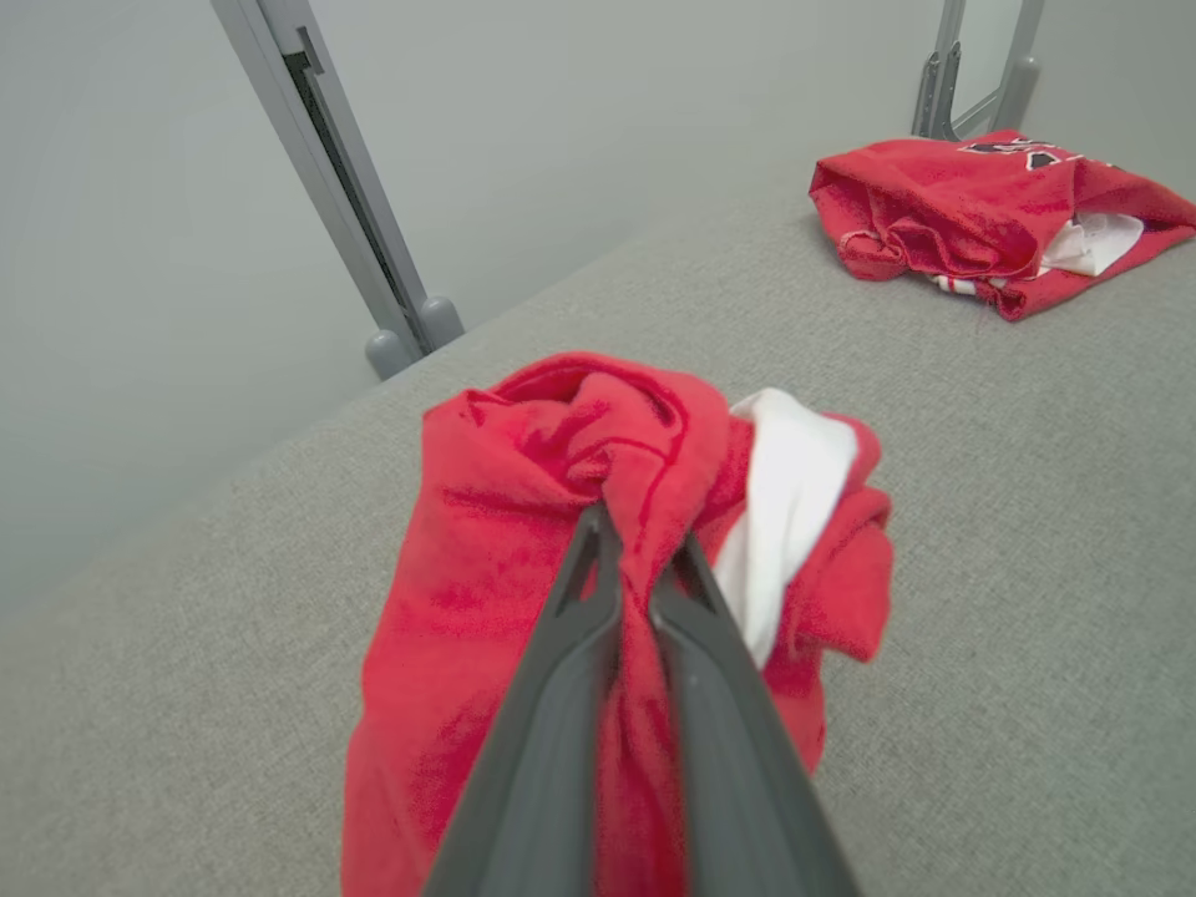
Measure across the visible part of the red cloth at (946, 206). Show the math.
Physical size ≈ 20.9 cm
Endpoints: (816, 170), (1144, 262)
Apparent size = √((1144 - 816)² + (262 - 170)²) = 341 px
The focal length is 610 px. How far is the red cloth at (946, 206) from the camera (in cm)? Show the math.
Depth = focal length · physical size / apparent size = 610 · 20.9 / 341 = 37.4 cm
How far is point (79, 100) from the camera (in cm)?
39.8
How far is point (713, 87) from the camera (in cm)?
76.5
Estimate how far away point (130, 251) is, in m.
0.462
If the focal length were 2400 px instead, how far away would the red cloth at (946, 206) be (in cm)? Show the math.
Depth = focal length · physical size / apparent size = 2400 · 20.9 / 341 = 147.1 cm
